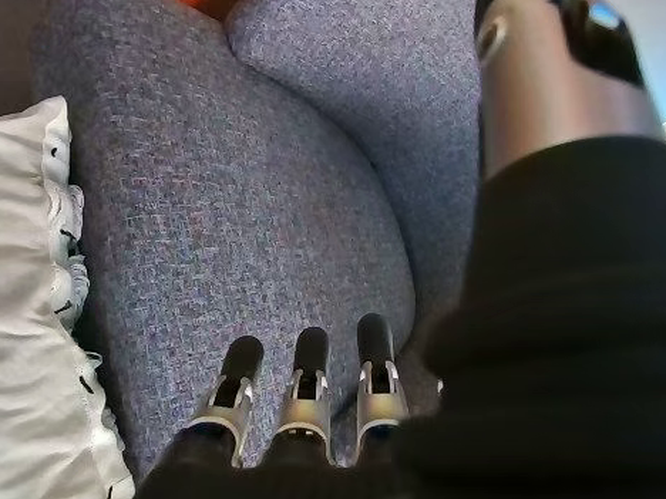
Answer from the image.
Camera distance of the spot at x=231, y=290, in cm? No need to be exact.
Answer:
Approximately 43cm.
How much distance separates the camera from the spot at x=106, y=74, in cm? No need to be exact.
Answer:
Approximately 42cm.
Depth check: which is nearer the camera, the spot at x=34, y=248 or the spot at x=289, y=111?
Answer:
The spot at x=34, y=248.
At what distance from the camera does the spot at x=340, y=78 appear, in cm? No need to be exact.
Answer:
Approximately 67cm.
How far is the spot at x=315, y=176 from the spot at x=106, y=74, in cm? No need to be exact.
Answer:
Approximately 29cm.
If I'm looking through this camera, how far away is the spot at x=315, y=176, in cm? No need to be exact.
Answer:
Approximately 62cm.
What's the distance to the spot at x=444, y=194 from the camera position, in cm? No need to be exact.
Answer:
Approximately 79cm.
